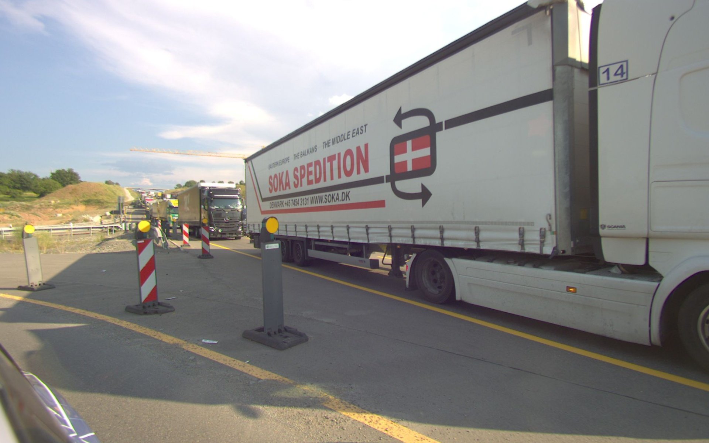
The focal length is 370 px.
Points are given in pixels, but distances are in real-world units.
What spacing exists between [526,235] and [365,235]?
3.63 m

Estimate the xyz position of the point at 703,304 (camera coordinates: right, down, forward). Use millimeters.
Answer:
(3158, 724, 3279)

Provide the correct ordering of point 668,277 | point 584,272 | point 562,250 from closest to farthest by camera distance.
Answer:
point 668,277 → point 584,272 → point 562,250

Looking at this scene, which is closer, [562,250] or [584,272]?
[584,272]

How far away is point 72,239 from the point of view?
39.1 metres

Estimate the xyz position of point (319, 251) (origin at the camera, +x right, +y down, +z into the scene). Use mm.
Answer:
(-873, 921, 11146)

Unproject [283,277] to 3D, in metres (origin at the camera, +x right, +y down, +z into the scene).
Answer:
(-1.70, 1.44, 9.56)

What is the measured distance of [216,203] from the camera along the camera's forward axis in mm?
27212

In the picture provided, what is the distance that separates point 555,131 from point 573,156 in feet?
1.45

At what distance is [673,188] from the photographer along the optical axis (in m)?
3.44

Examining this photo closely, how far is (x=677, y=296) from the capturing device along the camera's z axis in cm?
338

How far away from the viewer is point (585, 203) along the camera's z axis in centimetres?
405

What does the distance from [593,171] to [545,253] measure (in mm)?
1290

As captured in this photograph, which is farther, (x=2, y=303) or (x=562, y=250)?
(x=2, y=303)

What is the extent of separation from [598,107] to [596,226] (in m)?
1.65

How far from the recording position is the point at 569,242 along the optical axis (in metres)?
4.64

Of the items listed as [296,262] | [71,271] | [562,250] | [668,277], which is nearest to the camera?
[668,277]

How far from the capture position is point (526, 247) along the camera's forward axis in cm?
464

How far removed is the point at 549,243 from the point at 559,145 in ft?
3.93

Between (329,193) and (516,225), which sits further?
(329,193)

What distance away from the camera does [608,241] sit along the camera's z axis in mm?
3976

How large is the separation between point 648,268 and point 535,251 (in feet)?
3.59

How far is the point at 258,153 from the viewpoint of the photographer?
1376 centimetres
